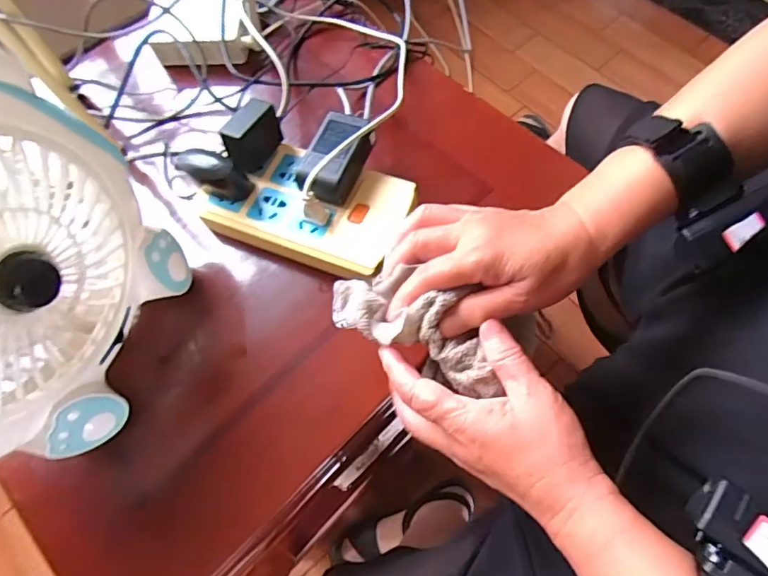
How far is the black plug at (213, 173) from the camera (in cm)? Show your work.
Opposite edges: (184, 151), (247, 198)
Physical span ≈ 7.2 cm
Apparent span = √((247 - 184)² + (198 - 151)²) = 79 px
Focal length ≈ 500 px
Depth = focal length × physical span / apparent span = 500 × 7.2 / 79 = 45.6 cm
